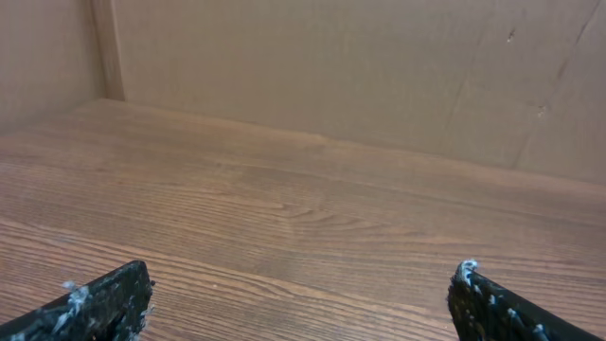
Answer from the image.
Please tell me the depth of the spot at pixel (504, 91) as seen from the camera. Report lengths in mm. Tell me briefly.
538mm, roughly.
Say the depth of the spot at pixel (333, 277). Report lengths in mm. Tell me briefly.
Estimated at 316mm.
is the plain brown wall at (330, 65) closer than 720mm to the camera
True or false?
True.
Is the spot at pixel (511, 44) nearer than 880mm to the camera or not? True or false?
True.
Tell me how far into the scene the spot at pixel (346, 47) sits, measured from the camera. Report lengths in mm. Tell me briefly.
The camera is 550mm from the spot at pixel (346, 47).
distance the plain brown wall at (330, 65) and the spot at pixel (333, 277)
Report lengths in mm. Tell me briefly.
396mm
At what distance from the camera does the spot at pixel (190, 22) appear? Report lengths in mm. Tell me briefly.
Close to 579mm.
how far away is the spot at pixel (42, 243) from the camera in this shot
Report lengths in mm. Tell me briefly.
About 313mm from the camera.
